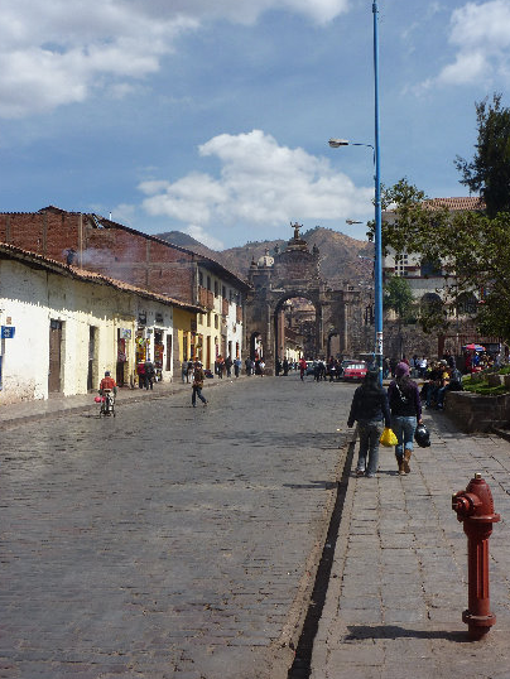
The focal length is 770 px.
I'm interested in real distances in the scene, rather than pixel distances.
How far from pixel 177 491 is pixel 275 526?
2127 mm

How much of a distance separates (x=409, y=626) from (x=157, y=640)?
1.44 m

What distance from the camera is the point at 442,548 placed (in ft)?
20.3

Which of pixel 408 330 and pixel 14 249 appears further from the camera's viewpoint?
pixel 408 330

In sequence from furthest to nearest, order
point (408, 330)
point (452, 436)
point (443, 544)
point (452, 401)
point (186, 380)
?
point (408, 330), point (186, 380), point (452, 401), point (452, 436), point (443, 544)

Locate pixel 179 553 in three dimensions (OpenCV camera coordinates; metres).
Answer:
(-0.61, 1.75, 6.30)

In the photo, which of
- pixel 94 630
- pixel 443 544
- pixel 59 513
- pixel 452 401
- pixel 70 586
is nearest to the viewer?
pixel 94 630

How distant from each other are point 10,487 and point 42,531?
2.59 metres

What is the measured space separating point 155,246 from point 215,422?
34064 mm

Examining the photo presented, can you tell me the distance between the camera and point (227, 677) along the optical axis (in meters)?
3.87

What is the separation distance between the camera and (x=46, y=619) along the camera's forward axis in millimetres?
4710

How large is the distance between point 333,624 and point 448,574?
51.7 inches

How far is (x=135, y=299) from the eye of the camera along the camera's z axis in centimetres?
3690

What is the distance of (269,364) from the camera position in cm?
7033

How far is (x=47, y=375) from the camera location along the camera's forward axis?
1015 inches

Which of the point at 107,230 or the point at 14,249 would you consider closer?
the point at 14,249

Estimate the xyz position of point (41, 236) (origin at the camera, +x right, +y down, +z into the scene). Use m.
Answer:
(-12.14, -5.83, 44.15)

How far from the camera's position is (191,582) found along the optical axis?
5.49m

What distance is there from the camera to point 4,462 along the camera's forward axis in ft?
38.4

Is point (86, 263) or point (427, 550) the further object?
point (86, 263)

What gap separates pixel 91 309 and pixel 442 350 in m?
32.0

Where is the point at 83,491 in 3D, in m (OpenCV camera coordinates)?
(-2.01, 1.79, 9.09)

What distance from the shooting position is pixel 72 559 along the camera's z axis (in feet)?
19.9
